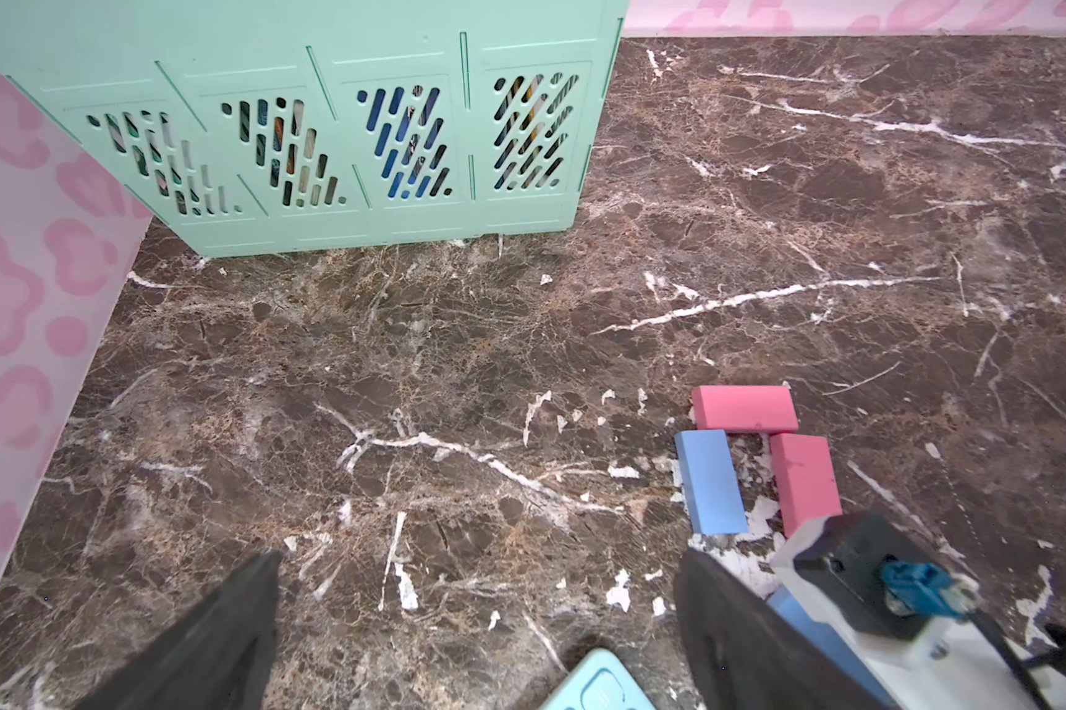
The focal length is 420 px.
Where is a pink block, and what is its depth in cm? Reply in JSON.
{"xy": [744, 409], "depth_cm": 28.3}
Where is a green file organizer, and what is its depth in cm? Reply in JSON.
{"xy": [346, 131], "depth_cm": 26.0}
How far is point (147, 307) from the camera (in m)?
0.353
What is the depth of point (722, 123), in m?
0.396
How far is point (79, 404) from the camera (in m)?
0.324
